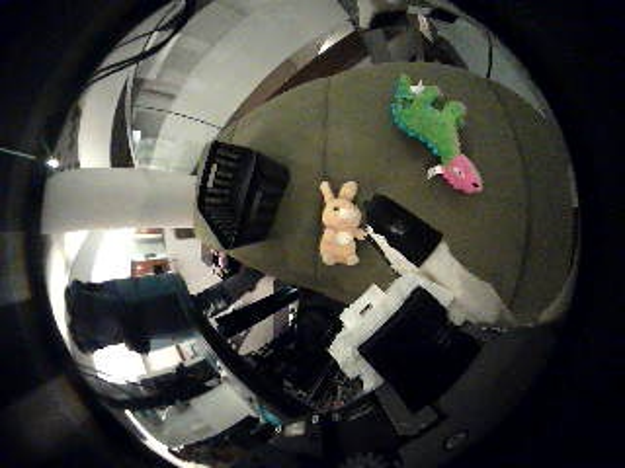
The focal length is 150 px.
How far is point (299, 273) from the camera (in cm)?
44.1
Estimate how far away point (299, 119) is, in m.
0.414
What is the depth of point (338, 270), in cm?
37.3
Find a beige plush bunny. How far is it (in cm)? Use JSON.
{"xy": [340, 221], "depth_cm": 28.2}
